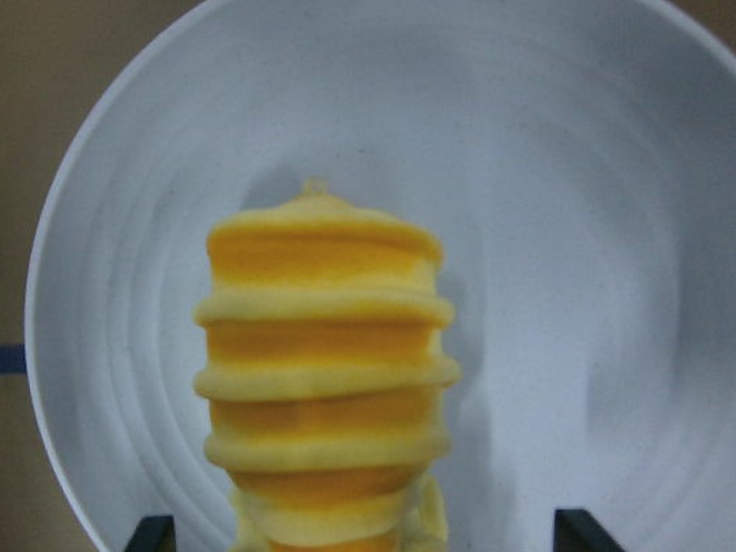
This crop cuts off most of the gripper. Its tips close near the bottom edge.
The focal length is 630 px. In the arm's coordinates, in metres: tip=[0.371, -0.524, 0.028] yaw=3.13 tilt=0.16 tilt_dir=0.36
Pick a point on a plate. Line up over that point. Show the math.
Plate: at (548, 119)
Where the gripper would land: (361, 532)
Gap right in the picture ≈ 0.047 m
Gap up in the picture ≈ 0.104 m
Picture right, in the arm's axes = (cos(yaw), sin(yaw)) = (cos(3.13), sin(3.13)) = (-1.000, 0.012)
Picture up, in the arm's axes = (-sin(yaw), cos(yaw)) = (-0.012, -1.000)
Move = gap right × picture right + gap up × picture up = 0.047 × (-1.000, 0.012) + 0.104 × (-0.012, -1.000) = (-0.048, -0.103) m
Goal = tip + move = (0.371, -0.524) + (-0.048, -0.103) = (0.323, -0.627) m
Length of the move = √((-0.048)² + (-0.103)²) = 0.114 m
Lined up before moving (within 0.02 m)? 0.114 ≥ 0.02, so no
